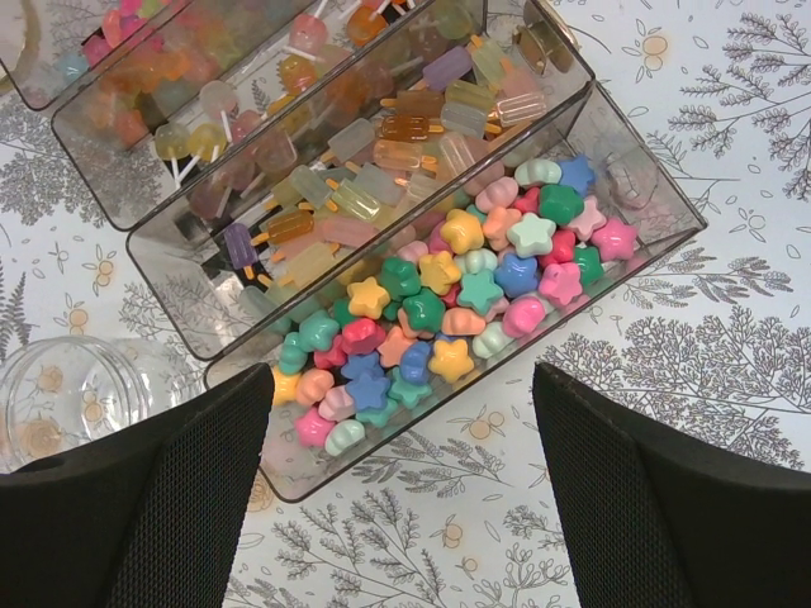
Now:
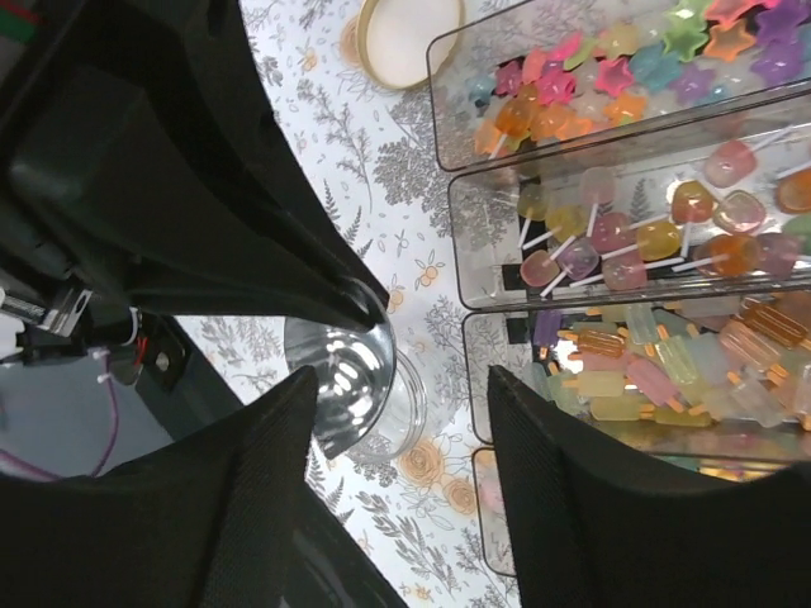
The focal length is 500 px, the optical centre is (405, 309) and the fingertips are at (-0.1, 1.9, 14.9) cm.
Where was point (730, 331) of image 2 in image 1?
[380, 151]
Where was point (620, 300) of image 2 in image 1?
[283, 177]
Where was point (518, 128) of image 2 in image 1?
[124, 83]
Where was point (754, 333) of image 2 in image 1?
[397, 141]
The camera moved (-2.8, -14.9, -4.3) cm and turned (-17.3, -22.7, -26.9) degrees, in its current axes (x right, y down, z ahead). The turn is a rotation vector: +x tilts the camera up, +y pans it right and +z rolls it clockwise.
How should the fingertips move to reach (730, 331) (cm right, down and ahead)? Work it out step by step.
Same point in image 1: (380, 151)
Lens distortion: small
Without the rotation = (380, 151) rotated by (17.3, 22.7, 26.9) degrees = (734, -1)
Parallax in y = -1 − 331 = -332 px
Pixels from centre = -1 − 309 = -310 px
Depth = (focal length × move down − pixels from centre × move ahead) / parallax = (500 × (-14.9) − (-310) × (-4.3)) / (-332) = (-7450 − 1333) / (-332) = -8783 / (-332) = 26.5 cm
Right of the camera ≈ 17.5 cm
Down from the camera ≈ 1.2 cm
Offset = (right, down, depth) − fingertips = (17.5, 1.2, 26.5) − (-0.1, 1.9, 14.9) = (17.6, -0.7, 11.6) cm
Between the fingers? no
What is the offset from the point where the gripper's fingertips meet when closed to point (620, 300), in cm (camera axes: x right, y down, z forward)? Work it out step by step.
Same point in image 1: (283, 177)
Lens distortion: small
Without the rotation = (283, 177) rotated by (17.3, 22.7, 26.9) degrees = (600, -3)
Parallax in y = -3 − 300 = -303 px
Pixels from centre = -3 − 309 = -312 px
Depth = (focal length × move down − pixels from centre × move ahead) / parallax = (500 × (-14.9) − (-312) × (-4.3)) / (-303) = (-7450 − 1341.6) / (-303) = -8791.6 / (-303) = 29.0 cm
Right of the camera = (x − centre x) × depth / focal length = (620 − 405) × 29.0 / 500 = 12.5 cm
Down from the camera = (y − centre y) × depth / focal length = (300 − 309) × 29.0 / 500 = -0.5 cm
Offset = (right, down, depth) − fingertips = (12.5, -0.5, 29.0) − (-0.1, 1.9, 14.9) = (12.6, -2.4, 14.1) cm
Between the fingers? no
